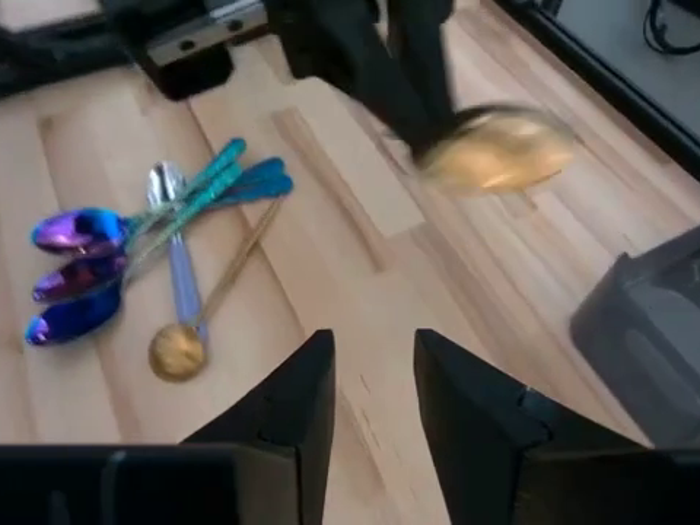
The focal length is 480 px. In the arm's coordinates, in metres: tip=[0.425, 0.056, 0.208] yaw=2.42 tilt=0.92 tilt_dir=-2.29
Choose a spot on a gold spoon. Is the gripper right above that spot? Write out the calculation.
Gold spoon: at (175, 347)
Spot straight below the gripper: (354, 481)
Offset right in the image ≈ -0.124 m
Offset up in the image ≈ 0.083 m
Image right, in the arm's axes = (cos(yaw), sin(yaw)) = (cos(2.42), sin(2.42)) = (-0.751, 0.661)
Image up, in the arm's axes = (-sin(yaw), cos(yaw)) = (-0.661, -0.751)
Move = offset right * image right + offset up * image up = -0.124 * (-0.751, 0.661) + 0.083 * (-0.661, -0.751) = (0.038, -0.144) m
New position = tip + move = (0.425, 0.056) + (0.038, -0.144) = (0.463, -0.088) m
Distance to move = sqrt(0.038^2 + (-0.144)^2) = 0.149 m
Lined up (within 0.02 m)? 0.149 >= 0.02, so no
